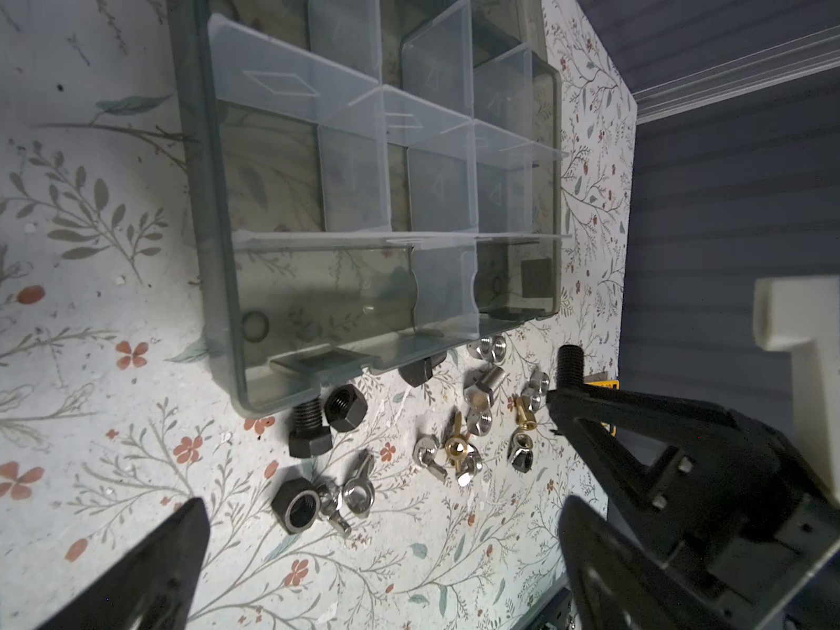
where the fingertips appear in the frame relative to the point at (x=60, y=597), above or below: above
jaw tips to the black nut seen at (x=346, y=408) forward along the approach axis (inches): 4.0
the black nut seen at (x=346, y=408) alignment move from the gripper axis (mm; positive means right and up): -20, -51
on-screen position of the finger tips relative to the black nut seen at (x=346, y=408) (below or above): below
